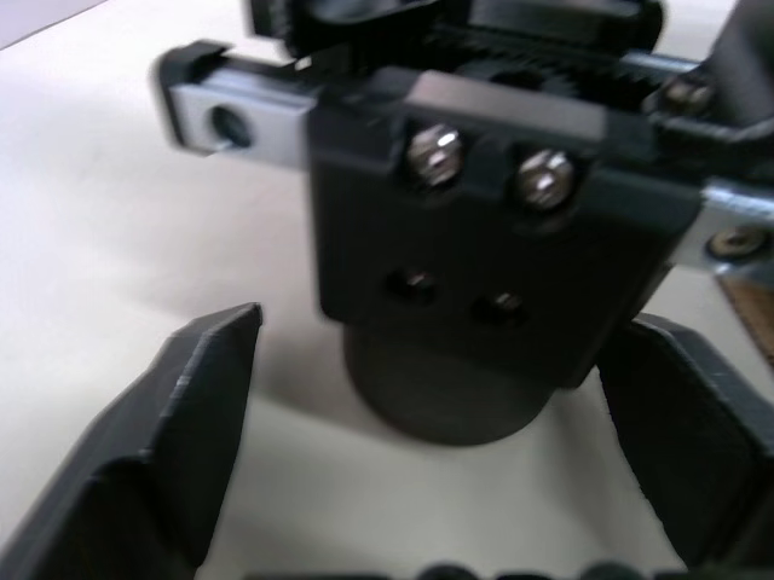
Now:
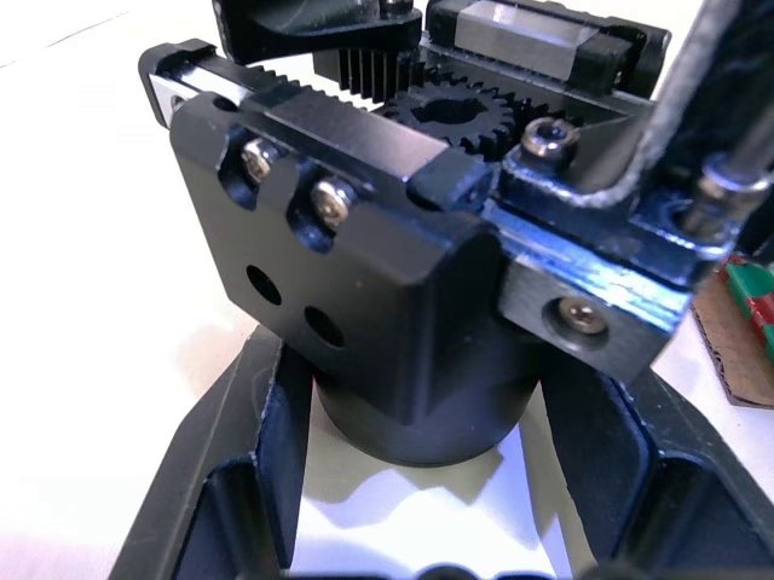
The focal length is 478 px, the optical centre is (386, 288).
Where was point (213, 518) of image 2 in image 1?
on the gripper
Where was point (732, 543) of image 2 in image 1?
out of view
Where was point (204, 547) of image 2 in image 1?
on the gripper
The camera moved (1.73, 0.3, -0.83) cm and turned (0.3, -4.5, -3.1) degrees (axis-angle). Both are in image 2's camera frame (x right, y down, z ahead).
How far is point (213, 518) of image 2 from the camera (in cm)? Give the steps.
Same point in image 1: it moves with the camera, so can't triangulate
Depth: about 5.7 cm
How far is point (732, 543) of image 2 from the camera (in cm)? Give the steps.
Same point in image 1: out of view, so can't triangulate
Depth: about 5.4 cm
